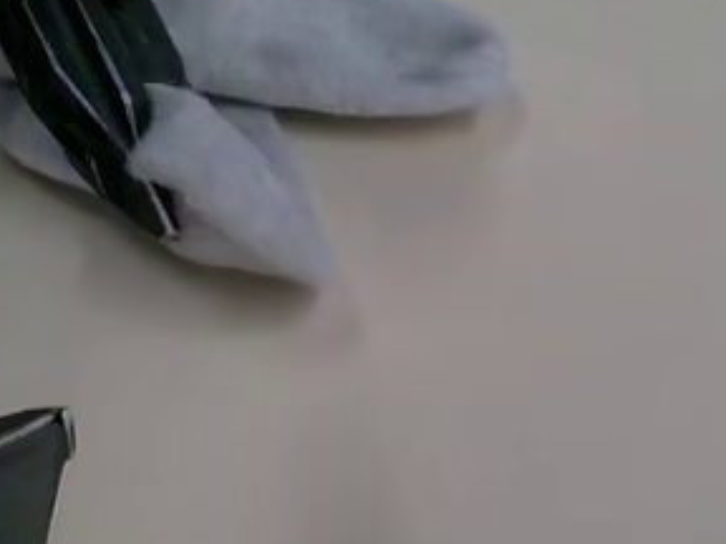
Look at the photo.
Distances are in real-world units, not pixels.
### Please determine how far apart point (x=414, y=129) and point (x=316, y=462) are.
I'd say 0.121m.

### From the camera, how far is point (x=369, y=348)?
Its depth is about 0.207m.

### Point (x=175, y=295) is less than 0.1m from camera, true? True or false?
false

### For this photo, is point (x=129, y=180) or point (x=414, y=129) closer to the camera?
That would be point (x=129, y=180).

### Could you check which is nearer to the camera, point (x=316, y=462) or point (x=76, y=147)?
That's point (x=316, y=462).

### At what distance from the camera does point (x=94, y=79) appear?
It's about 0.221m away.

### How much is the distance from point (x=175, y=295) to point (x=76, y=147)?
0.043m

